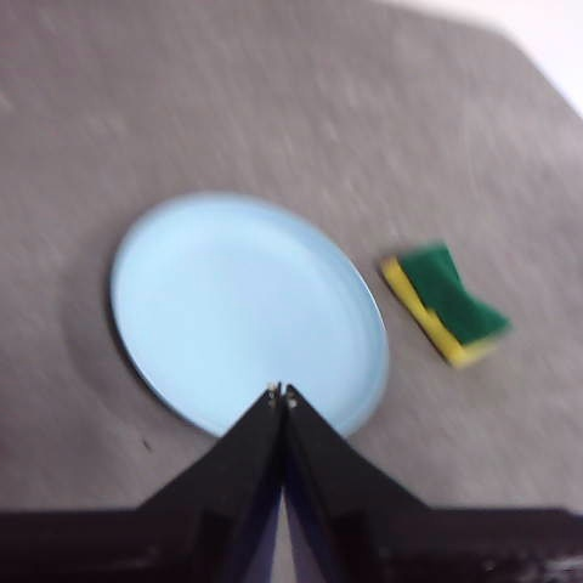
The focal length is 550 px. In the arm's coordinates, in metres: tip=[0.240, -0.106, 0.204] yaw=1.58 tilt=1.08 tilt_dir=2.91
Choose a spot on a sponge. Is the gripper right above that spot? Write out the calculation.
Sponge: at (447, 304)
Going straight down, the gripper lands at: (115, 575)
Offset right in the picture ≈ 0.223 m
Offset up in the picture ≈ 0.214 m
Picture right, in the arm's axes = (cos(yaw), sin(yaw)) = (cos(1.58), sin(1.58)) = (-0.009, 1.000)
Picture up, in the arm's axes = (-sin(yaw), cos(yaw)) = (-1.000, -0.009)
Move = offset right × picture right + offset up × picture up = 0.223 × (-0.009, 1.000) + 0.214 × (-1.000, -0.009) = (-0.216, 0.221) m
New position = tip + move = (0.240, -0.106) + (-0.216, 0.221) = (0.024, 0.115) m
Distance to move = √((-0.216)² + 0.221²) = 0.309 m
Lined up (within 0.02 m)? 0.309 ≥ 0.02, so no
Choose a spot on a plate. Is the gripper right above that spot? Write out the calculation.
Plate: at (248, 309)
Going straight down, the gripper lands at: (115, 575)
Offset right in the picture ≈ 0.061 m
Offset up in the picture ≈ 0.179 m
Picture right, in the arm's axes = (cos(yaw), sin(yaw)) = (cos(1.58), sin(1.58)) = (-0.009, 1.000)
Picture up, in the arm's axes = (-sin(yaw), cos(yaw)) = (-1.000, -0.009)
Move = offset right × picture right + offset up × picture up = 0.061 × (-0.009, 1.000) + 0.179 × (-1.000, -0.009) = (-0.180, 0.059) m
New position = tip + move = (0.240, -0.106) + (-0.180, 0.059) = (0.060, -0.047) m
Distance to move = √((-0.180)² + 0.059²) = 0.189 m
Lined up (within 0.02 m)? 0.189 ≥ 0.02, so no
